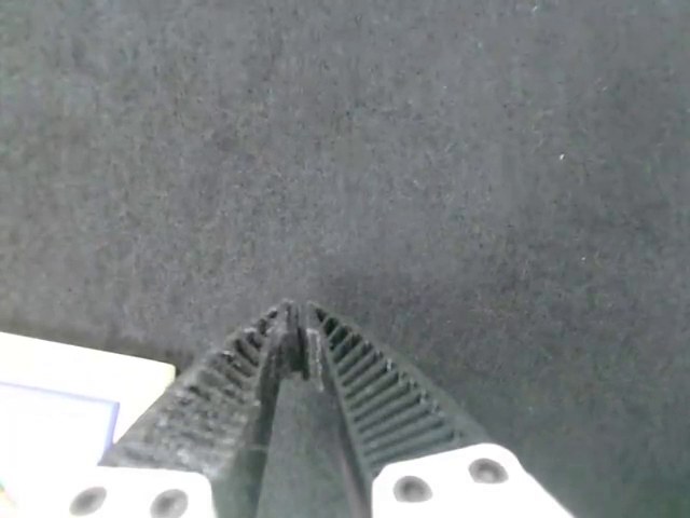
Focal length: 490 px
How far into the scene is the surface at <226, 458>, counting from the camera? (in m)
Answer: 0.079
The surface at <456, 111> to the surface at <124, 78>, how far? (in m)
Answer: 0.100
Need depth of the tray at <65, 398> from the camera. (in m)
Answer: 0.132
From the camera's viewpoint, is the surface at <374, 409> closer in than the surface at <463, 162>? True or false?
Answer: true
Work out how far the surface at <635, 205> is from the camera's viewpoint. (in m)
Answer: 0.148
How far is the surface at <124, 78> from where the picture was taken? (in m)
Answer: 0.147
From this vantage point, how far off is the surface at <608, 391>? (in m)
Answer: 0.143
